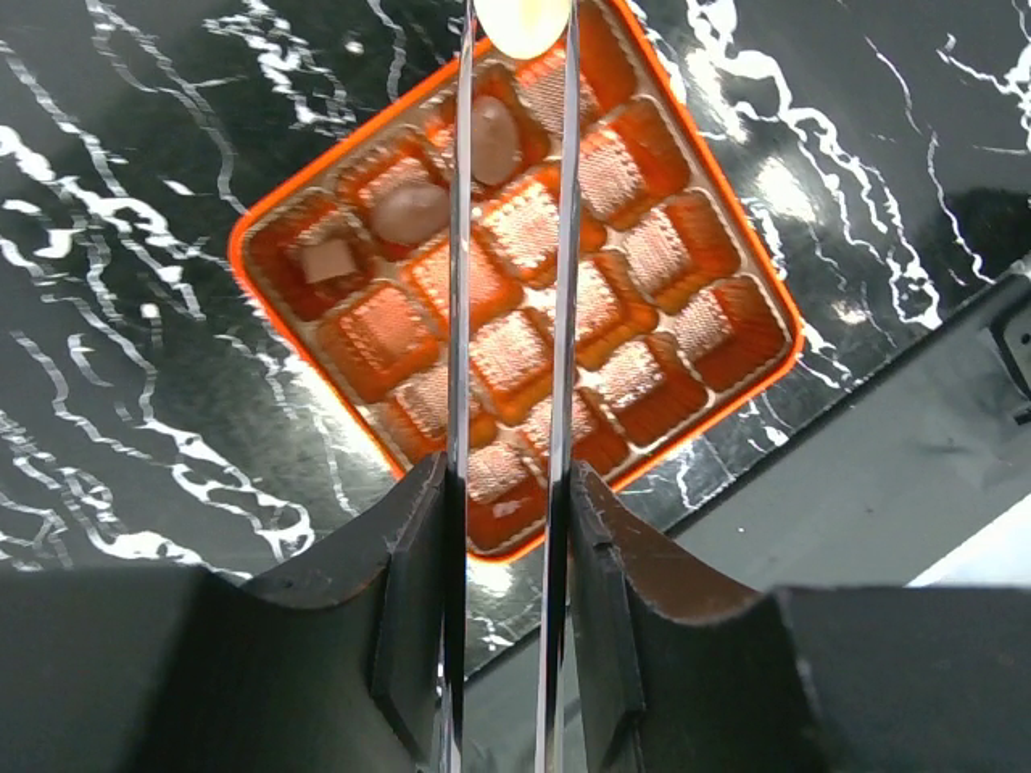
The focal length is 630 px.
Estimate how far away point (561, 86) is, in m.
0.27
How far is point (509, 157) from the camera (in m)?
0.28
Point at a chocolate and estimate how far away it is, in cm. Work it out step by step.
Pixel: (413, 210)
Edge pixels: (409, 184), (409, 245)
Apparent span = 245 - 184 = 61 px
Actual span: about 2.6 cm
Distance = focal length * actual span / apparent span = 630 * 2.6 / 61 = 26.9 cm
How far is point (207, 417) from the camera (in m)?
0.31
